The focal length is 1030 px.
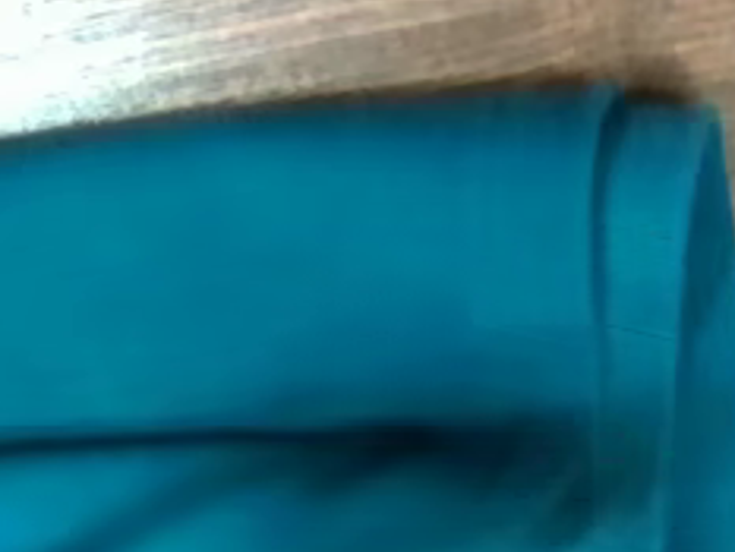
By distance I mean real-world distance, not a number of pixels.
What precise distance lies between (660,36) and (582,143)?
0.93 inches

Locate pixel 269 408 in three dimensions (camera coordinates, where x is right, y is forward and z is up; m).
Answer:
(-0.020, 0.212, -0.028)

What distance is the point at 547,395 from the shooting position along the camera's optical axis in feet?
0.636

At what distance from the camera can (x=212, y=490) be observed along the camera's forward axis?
0.708 ft

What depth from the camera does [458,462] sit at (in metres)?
0.203

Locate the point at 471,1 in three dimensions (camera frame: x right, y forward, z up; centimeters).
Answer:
(1.8, 18.0, 4.7)

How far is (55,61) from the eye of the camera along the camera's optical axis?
20.2 centimetres

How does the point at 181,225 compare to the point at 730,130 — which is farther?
the point at 181,225

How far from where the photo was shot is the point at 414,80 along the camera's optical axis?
0.187 m

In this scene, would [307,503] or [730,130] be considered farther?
[307,503]

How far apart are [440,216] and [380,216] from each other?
11mm

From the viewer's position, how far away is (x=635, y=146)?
169mm

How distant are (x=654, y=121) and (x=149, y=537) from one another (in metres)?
0.135

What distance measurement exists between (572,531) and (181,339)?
0.088 meters

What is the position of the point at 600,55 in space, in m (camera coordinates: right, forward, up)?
(0.041, 0.178, 0.038)

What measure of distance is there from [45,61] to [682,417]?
138 mm

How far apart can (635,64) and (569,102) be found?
1.4 centimetres

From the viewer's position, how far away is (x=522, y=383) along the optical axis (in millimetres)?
195

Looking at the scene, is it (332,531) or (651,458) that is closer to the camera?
(651,458)

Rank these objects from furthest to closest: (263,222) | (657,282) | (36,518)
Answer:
(36,518)
(263,222)
(657,282)

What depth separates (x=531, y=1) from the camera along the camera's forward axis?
178 millimetres

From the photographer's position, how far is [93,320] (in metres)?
0.215

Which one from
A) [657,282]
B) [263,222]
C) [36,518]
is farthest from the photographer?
[36,518]
